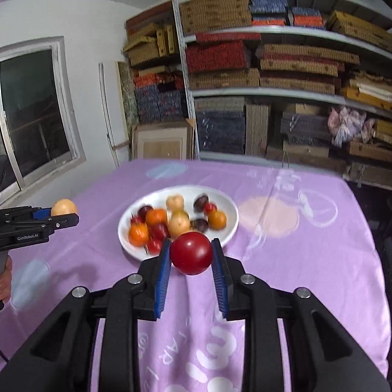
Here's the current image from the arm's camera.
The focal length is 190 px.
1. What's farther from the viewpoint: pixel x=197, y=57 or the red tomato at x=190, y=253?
Pixel x=197, y=57 is the farther one.
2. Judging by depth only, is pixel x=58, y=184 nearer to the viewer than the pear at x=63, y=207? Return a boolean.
False
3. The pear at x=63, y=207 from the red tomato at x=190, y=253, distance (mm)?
roughly 220mm
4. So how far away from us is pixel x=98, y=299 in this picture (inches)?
Pixel x=98, y=299 sits about 2.5in away.
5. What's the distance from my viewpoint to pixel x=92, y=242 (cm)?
Depth: 39.0cm.
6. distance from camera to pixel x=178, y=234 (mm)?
Maybe 341mm.
